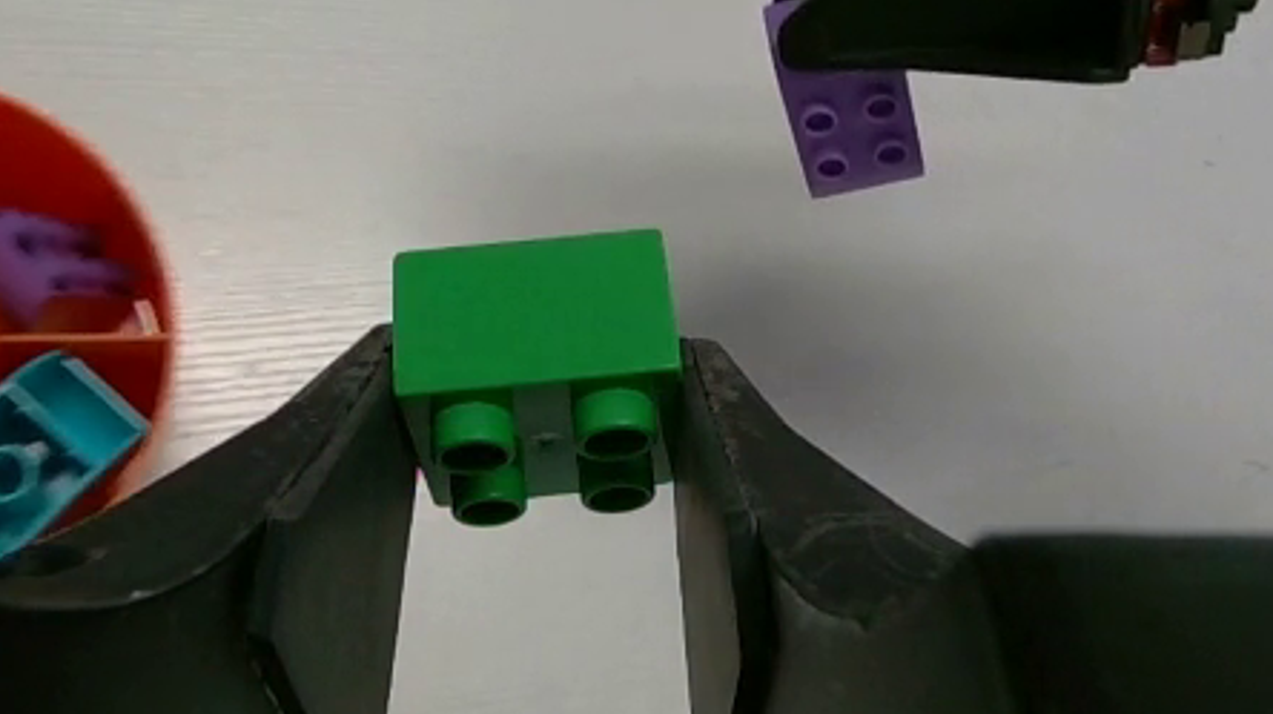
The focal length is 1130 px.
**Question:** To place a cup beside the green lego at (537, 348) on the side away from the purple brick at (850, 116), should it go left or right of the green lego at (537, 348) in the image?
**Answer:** left

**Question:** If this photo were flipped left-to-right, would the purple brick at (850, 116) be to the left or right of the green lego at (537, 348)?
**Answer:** left

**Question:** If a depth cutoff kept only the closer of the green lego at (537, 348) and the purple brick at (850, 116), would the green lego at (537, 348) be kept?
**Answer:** yes

